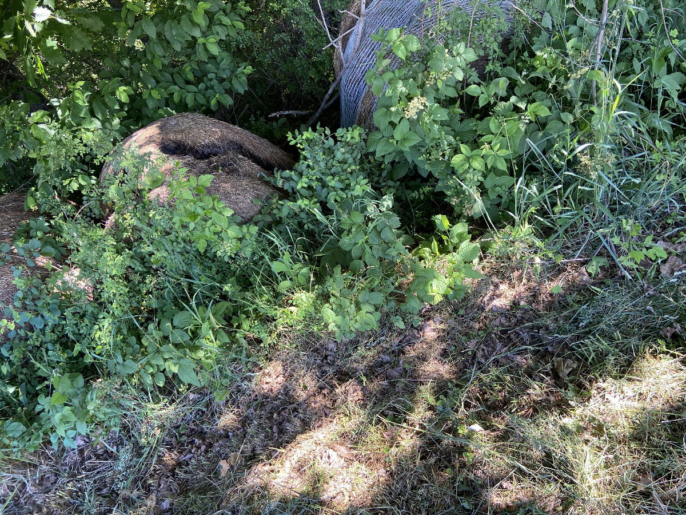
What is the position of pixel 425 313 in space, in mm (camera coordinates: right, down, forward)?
(501, 341, 2729)

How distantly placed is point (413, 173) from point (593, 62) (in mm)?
1242

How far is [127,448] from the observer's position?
2.58 m

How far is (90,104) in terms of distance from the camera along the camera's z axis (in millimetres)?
3361

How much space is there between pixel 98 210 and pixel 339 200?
1679mm

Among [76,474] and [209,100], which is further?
[209,100]

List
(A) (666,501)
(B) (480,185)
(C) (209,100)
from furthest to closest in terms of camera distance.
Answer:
1. (C) (209,100)
2. (B) (480,185)
3. (A) (666,501)

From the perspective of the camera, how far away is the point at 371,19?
142 inches

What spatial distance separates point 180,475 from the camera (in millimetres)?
2457

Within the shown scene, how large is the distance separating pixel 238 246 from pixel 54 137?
1.51 m

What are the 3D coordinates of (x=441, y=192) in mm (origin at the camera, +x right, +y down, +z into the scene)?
(717, -472, 3271)

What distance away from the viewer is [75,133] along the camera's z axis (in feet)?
10.4

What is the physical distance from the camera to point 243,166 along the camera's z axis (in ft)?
10.8

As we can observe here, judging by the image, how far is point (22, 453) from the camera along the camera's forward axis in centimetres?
259

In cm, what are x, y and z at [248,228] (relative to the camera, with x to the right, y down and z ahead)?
(-58, -18, 280)

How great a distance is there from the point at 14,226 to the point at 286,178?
2.01m

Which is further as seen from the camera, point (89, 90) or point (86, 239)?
point (89, 90)

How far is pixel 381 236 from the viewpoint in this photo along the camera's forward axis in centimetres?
265

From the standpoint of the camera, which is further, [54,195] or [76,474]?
[54,195]

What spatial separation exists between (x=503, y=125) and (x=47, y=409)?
120 inches

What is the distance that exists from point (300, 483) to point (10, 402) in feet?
6.32

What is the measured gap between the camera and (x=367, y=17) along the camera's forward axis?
3.63 m

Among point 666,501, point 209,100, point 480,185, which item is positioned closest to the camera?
point 666,501
